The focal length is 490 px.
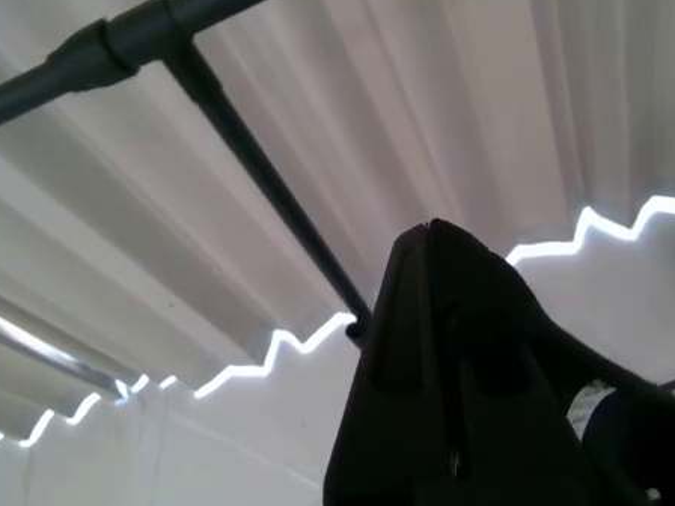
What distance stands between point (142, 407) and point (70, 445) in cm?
27.2

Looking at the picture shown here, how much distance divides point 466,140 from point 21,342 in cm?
131.0

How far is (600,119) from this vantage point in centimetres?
106.2

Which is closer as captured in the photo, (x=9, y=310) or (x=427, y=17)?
(x=427, y=17)

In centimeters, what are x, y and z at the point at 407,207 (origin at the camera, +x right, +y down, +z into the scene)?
(17.4, -11.3, 120.4)

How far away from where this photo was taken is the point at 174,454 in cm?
146.1

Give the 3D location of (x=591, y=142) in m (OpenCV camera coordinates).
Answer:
(0.608, -0.266, 1.119)

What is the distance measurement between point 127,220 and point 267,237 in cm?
30.5

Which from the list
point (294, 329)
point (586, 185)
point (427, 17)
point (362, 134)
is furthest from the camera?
point (294, 329)

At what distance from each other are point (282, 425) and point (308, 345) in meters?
0.23

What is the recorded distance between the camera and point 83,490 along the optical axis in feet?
4.99

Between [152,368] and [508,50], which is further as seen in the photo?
[152,368]

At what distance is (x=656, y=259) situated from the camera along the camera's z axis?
46.62 inches

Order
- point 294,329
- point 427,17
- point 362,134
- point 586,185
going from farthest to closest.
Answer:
point 294,329
point 586,185
point 362,134
point 427,17

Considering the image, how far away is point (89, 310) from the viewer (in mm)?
1295

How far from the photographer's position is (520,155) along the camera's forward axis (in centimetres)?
112.1

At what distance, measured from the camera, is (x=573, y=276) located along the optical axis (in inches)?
49.44

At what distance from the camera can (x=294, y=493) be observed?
1243mm

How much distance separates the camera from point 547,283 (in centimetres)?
127.6

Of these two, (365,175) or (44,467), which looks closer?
(365,175)

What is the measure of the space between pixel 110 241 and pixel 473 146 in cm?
83.7

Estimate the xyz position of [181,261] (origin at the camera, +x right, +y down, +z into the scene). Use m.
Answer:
(-0.372, 0.020, 1.222)

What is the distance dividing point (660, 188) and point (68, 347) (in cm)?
170.0
